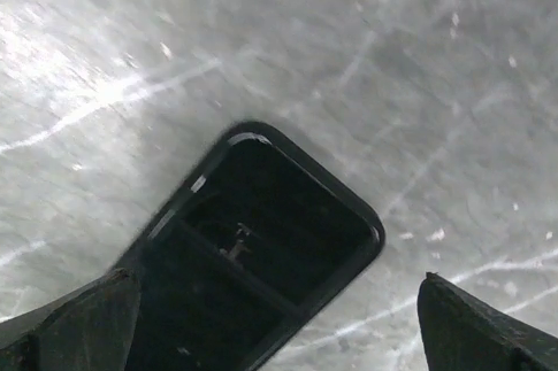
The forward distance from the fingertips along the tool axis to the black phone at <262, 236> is 3 centimeters.
